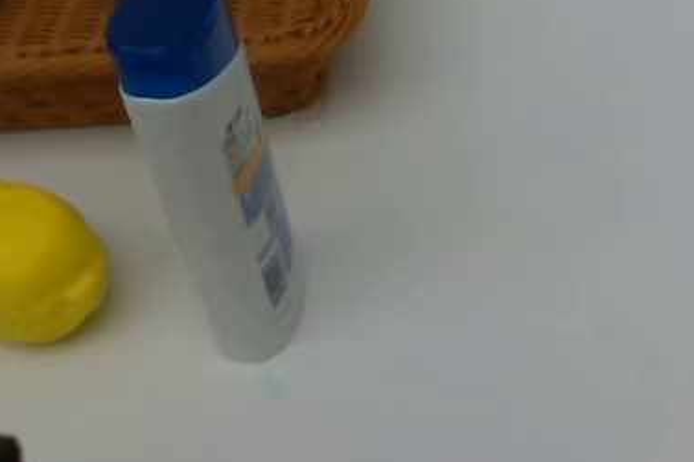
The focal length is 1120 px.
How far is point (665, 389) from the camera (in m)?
0.44
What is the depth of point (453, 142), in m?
0.54
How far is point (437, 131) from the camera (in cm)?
54.7
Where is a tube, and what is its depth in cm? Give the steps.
Pixel: (205, 166)
Edges: (156, 181), (268, 151)
Size in pixels = sqrt((268 - 156)^2 + (181 - 151)^2) = 116 px
Physical size: about 4.2 cm
Distance = focal length * physical size / size in pixels = 1120 * 4.2 / 116 = 40.6 cm
